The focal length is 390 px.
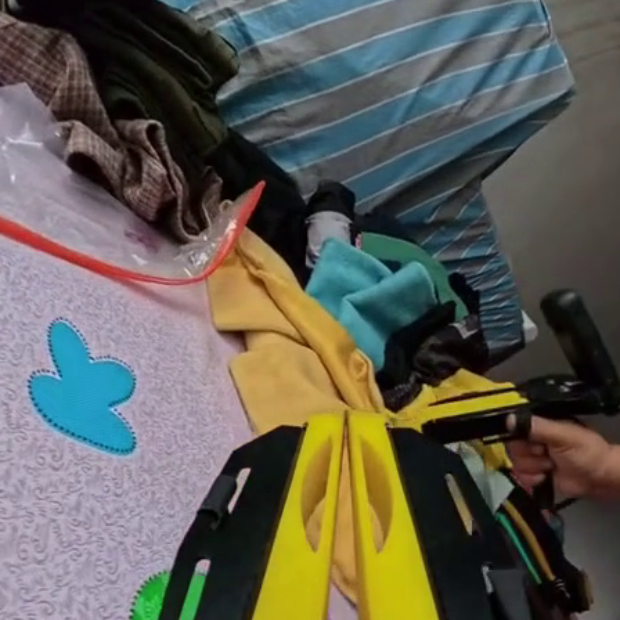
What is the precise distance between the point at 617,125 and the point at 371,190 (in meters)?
1.742

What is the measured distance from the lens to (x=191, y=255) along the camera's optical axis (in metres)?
0.432

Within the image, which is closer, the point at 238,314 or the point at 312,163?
the point at 238,314

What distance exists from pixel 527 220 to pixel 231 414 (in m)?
1.958

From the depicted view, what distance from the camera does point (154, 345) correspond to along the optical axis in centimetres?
30.7

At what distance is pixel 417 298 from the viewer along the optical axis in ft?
1.912

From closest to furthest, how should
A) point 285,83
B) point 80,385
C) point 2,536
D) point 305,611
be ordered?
1. point 305,611
2. point 2,536
3. point 80,385
4. point 285,83

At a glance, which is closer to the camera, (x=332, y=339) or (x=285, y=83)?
(x=332, y=339)

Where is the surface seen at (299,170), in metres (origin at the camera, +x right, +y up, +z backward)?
(-0.025, 0.307, -0.853)

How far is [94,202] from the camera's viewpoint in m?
0.346

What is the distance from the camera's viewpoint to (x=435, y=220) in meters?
1.103

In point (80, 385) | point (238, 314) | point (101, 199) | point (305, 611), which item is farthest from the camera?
point (238, 314)

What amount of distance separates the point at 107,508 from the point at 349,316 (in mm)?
447

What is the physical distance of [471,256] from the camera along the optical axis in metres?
1.211

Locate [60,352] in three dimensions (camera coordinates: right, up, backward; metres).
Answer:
(-0.152, -0.017, -0.212)

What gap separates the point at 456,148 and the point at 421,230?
26.7 cm

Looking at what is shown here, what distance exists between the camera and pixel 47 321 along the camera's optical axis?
0.714ft

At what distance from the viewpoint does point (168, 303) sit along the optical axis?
1.216 feet

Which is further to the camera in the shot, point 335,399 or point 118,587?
point 335,399

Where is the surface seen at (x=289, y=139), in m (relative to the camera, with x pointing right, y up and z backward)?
(-0.045, 0.364, -0.811)

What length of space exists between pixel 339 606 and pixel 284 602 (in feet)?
0.924

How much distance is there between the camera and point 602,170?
172.5 cm

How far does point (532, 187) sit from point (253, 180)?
1527mm
